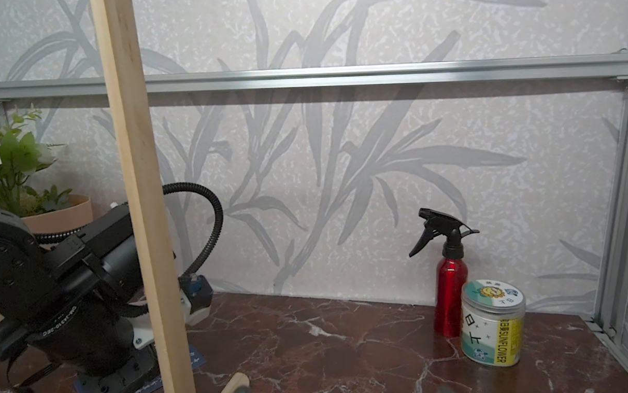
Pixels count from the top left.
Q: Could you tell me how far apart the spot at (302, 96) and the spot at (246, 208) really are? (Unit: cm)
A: 23.9cm
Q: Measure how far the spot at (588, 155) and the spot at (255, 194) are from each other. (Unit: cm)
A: 60.0cm
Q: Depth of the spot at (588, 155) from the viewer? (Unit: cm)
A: 55.0cm
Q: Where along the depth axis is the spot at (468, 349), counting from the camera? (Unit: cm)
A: 47.9cm
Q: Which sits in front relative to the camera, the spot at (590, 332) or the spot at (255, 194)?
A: the spot at (590, 332)
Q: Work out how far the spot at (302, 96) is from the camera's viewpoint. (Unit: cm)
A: 65.0cm
